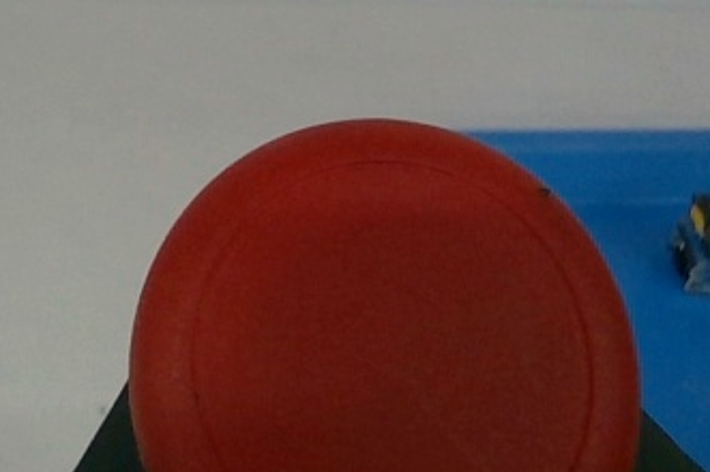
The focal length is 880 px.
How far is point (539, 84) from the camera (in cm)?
51.0
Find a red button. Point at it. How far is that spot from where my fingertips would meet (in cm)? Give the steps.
Where the fingertips would meet: at (348, 306), depth ~ 10.0 cm
Red button: at (387, 402), depth ~ 6.2 cm
Forward = object depth - fingertip depth = 6.2 - 10.0 = -3.8 cm
Right of the fingertips ~ -0.1 cm
Down from the fingertips ~ -0.2 cm
Total distance = sqrt(forward**2 + right**2 + down**2) = sqrt((-3.8)**2 + (-0.1)**2 + (-0.2)**2) = 3.8 cm
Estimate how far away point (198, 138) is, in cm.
45.9
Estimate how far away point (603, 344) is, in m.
0.064
